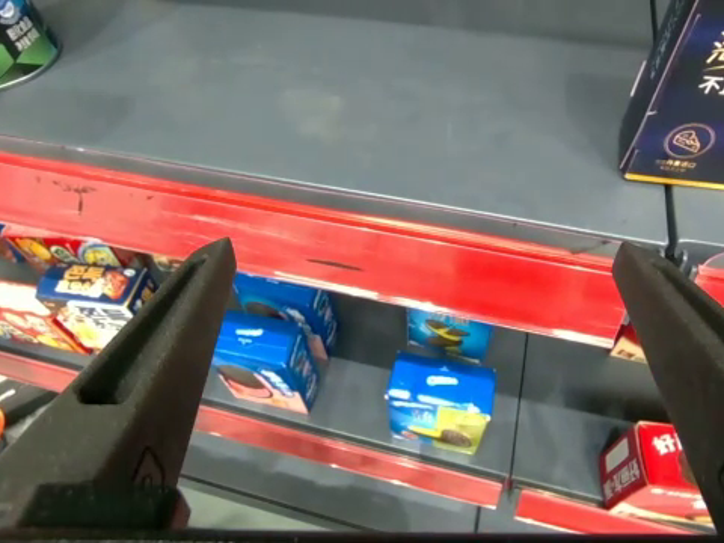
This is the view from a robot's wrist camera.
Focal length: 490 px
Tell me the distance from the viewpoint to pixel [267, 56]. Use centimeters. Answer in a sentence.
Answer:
Pixel [267, 56] lies at roughly 29.1 cm from the camera.
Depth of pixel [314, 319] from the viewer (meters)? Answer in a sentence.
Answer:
From the viewpoint of this photo, pixel [314, 319] is 0.574 m away.
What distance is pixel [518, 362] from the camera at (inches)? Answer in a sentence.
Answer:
The distance between the lens and pixel [518, 362] is 24.2 in.
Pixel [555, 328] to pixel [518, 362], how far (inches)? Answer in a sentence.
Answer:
As the crow flies, pixel [555, 328] to pixel [518, 362] is 16.6 in.
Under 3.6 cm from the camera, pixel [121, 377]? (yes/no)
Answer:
no
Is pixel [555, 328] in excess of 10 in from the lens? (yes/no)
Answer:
no
